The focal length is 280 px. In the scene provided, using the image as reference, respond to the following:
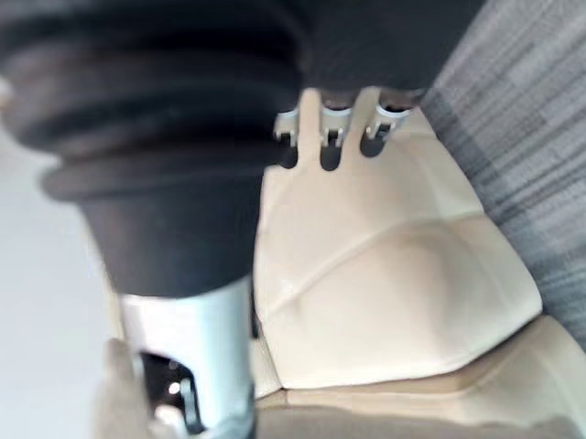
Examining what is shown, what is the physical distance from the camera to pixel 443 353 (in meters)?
0.335

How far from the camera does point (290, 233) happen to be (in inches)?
20.69

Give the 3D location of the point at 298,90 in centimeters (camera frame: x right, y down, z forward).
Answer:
(0.3, -3.2, 6.5)

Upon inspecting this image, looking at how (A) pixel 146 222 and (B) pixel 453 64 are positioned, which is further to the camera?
(B) pixel 453 64

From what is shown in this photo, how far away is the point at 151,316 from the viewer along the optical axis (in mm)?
73

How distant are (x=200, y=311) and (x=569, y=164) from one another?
0.647 meters

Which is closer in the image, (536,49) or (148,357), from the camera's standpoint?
(148,357)

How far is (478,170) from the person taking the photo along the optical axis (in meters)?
0.579

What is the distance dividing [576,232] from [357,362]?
0.435 metres

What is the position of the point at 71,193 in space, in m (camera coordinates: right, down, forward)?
(-0.044, -0.007, 0.056)

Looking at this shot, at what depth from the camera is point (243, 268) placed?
7.6 cm

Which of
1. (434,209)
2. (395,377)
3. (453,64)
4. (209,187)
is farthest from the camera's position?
(453,64)

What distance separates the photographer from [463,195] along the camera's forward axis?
0.487 metres

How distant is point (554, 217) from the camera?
0.485 m

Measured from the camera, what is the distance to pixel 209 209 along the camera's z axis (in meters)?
0.063

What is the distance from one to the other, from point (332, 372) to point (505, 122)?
569 millimetres

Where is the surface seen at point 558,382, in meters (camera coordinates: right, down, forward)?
(0.355, 0.202, 0.348)

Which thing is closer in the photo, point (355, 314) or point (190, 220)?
point (190, 220)

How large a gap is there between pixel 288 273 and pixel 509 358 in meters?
0.353

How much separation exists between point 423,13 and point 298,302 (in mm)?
511

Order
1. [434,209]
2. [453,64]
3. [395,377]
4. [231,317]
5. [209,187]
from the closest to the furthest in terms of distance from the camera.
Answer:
1. [209,187]
2. [231,317]
3. [395,377]
4. [434,209]
5. [453,64]

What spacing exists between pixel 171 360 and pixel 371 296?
34.6 cm

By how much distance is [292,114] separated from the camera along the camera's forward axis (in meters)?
0.136
